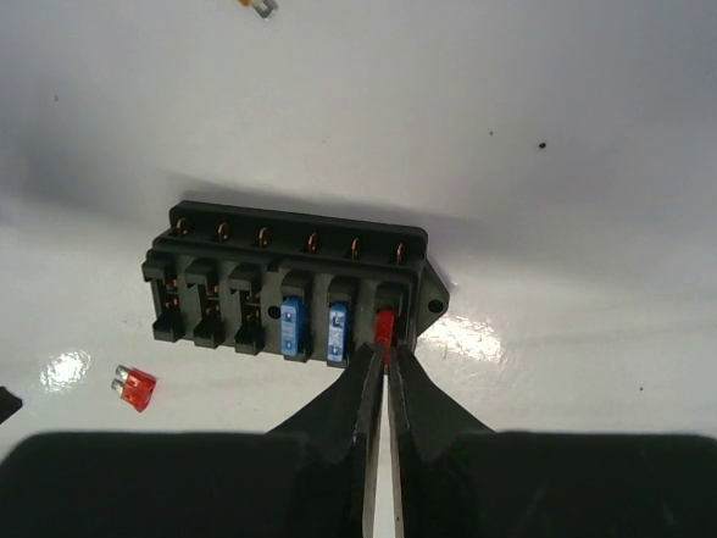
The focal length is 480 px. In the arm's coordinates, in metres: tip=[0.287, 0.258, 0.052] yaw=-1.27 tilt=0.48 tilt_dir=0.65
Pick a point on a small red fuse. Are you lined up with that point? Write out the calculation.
Small red fuse: pixel (134, 384)
Spot straight below the gripper: (382, 336)
Error right in the picture: about -0.125 m
Error up in the picture: about -0.052 m
Picture right, in the arm's axes = (cos(yaw), sin(yaw)) = (cos(-1.27), sin(-1.27)) = (0.296, -0.955)
Picture up, in the arm's axes = (-sin(yaw), cos(yaw)) = (0.955, 0.296)
Move = error right * picture right + error up * picture up = -0.125 * (0.296, -0.955) + (-0.052) * (0.955, 0.296) = (-0.087, 0.104) m
Target = tip + move = (0.287, 0.258) + (-0.087, 0.104) = (0.200, 0.362) m
Length of the move = sqrt((-0.087)^2 + 0.104^2) = 0.136 m
Lined up (within 0.02 m)? 0.136 >= 0.02, so no
